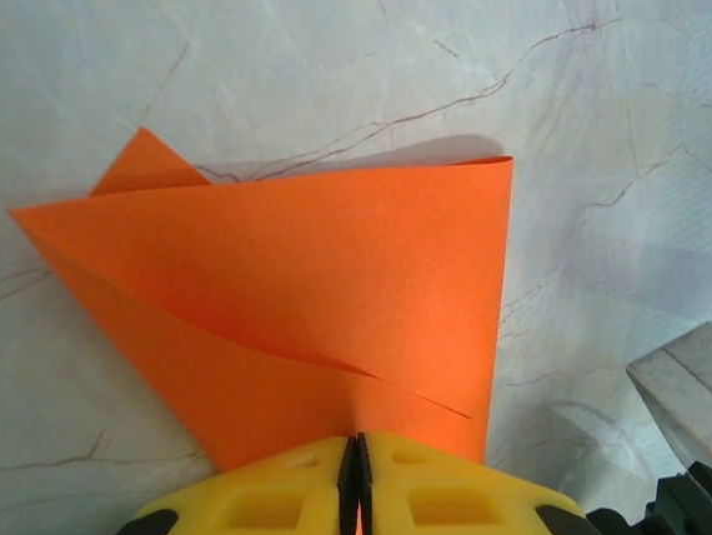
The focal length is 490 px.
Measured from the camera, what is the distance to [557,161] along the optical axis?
11.8 cm

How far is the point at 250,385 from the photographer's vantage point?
73 mm

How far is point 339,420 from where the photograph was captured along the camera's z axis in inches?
3.41

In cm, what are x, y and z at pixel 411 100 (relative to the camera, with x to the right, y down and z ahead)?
(0.9, -2.8, 8.2)

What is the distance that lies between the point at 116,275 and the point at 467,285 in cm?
6.8

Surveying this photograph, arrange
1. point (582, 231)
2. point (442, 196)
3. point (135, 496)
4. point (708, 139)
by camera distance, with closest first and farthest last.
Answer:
point (135, 496) → point (442, 196) → point (582, 231) → point (708, 139)

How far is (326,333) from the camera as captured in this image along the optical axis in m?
0.080

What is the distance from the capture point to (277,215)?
0.069 meters

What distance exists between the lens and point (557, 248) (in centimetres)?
12.9

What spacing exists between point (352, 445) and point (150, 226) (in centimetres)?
4.9

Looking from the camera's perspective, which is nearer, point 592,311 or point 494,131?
point 494,131

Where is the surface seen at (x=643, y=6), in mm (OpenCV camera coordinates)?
(75, -68, 128)

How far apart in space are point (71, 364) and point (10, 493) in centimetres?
1.6

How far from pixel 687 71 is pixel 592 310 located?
0.274 ft

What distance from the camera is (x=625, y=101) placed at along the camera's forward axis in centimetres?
13.5

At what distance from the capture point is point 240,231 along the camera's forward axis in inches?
2.59

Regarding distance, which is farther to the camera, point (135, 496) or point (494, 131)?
point (494, 131)

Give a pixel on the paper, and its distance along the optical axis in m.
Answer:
(331,283), 0.078 m
